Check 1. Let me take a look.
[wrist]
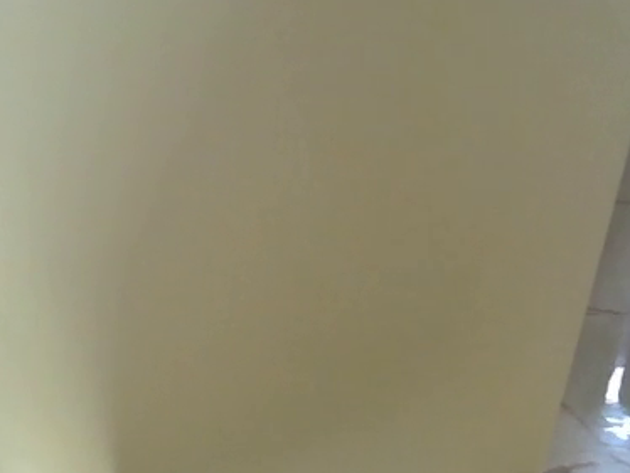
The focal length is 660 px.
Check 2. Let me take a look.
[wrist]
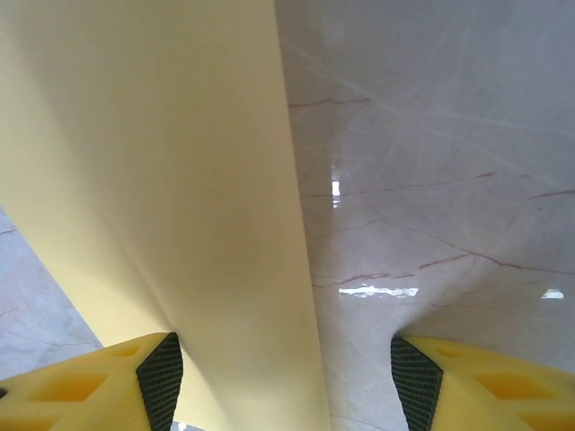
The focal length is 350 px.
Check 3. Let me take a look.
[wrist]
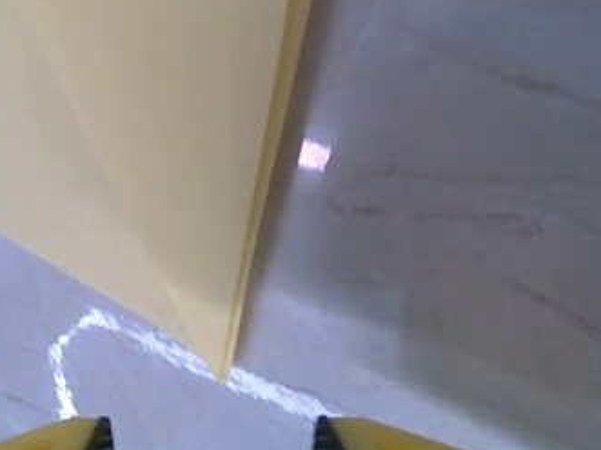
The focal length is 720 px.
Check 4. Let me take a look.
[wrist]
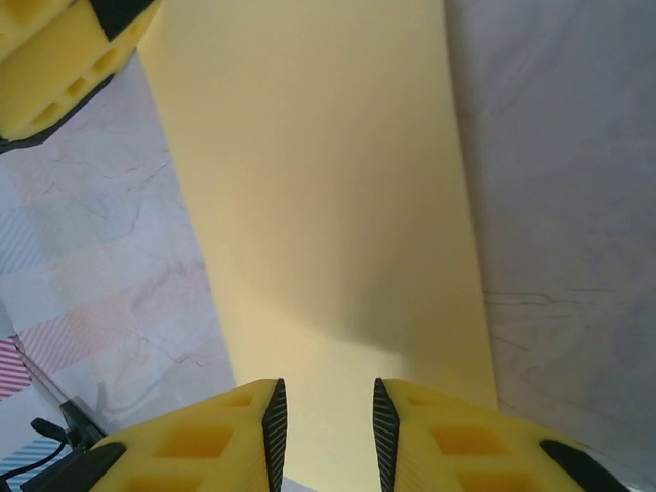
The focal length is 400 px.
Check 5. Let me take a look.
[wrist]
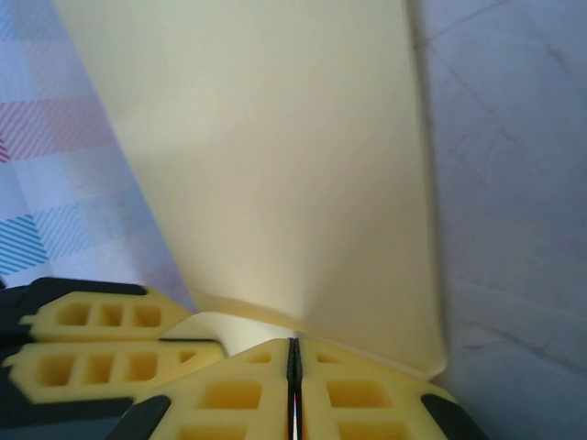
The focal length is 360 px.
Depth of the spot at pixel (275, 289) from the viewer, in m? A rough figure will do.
Roughly 0.10 m.

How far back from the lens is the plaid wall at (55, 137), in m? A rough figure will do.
About 0.25 m from the camera.

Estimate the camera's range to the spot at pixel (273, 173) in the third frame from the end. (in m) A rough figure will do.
The depth is 0.10 m.

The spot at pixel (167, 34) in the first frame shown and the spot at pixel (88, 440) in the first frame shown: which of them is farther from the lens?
I'd go with the spot at pixel (88, 440) in the first frame shown.

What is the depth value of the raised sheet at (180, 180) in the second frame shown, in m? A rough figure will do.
0.07 m from the camera.

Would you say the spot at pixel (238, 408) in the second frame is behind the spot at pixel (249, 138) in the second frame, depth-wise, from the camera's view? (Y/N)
Y

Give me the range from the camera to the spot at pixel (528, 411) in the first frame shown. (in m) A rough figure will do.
I'd say 0.09 m.

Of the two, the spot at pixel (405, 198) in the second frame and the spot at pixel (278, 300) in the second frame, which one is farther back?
That would be the spot at pixel (278, 300) in the second frame.

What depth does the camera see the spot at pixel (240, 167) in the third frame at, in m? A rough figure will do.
0.10 m or so.

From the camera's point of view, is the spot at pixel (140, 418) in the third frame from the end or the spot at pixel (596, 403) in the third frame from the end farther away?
The spot at pixel (140, 418) in the third frame from the end, it's more distant.

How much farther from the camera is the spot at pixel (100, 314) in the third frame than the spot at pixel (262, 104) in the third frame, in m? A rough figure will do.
About 0.04 m further away.

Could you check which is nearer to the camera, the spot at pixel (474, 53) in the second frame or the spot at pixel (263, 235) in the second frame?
Looks like the spot at pixel (474, 53) in the second frame.

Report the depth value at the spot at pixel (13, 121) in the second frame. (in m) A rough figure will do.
0.08 m.

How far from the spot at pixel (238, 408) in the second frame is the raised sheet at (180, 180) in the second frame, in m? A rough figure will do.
About 0.10 m apart.

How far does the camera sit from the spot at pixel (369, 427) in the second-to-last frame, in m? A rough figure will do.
The camera is 0.12 m from the spot at pixel (369, 427) in the second-to-last frame.

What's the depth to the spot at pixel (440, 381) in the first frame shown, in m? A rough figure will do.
Close to 0.08 m.

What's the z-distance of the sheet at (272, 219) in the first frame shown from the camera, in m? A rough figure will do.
Close to 0.07 m.

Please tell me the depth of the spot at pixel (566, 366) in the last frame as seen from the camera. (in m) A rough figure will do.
Its depth is about 0.05 m.

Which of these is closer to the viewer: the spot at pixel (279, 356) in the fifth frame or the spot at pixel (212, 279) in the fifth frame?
The spot at pixel (279, 356) in the fifth frame is closer.

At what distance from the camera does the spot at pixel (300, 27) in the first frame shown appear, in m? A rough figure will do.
Approximately 0.07 m.

